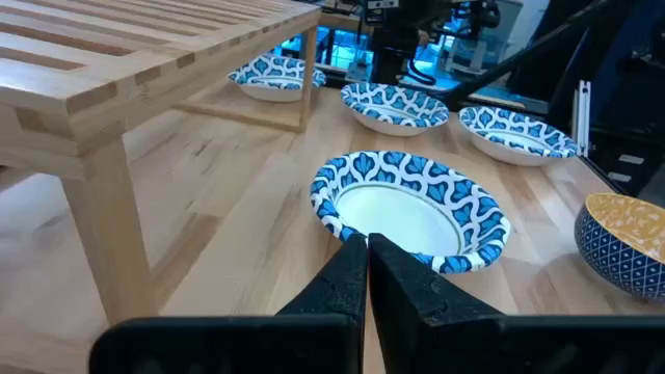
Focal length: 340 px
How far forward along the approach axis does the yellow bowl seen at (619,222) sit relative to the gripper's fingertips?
About 9 inches
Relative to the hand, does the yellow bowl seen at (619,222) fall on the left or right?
Right
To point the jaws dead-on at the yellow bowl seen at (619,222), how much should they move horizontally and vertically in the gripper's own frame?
12 inches right, then 4 inches down
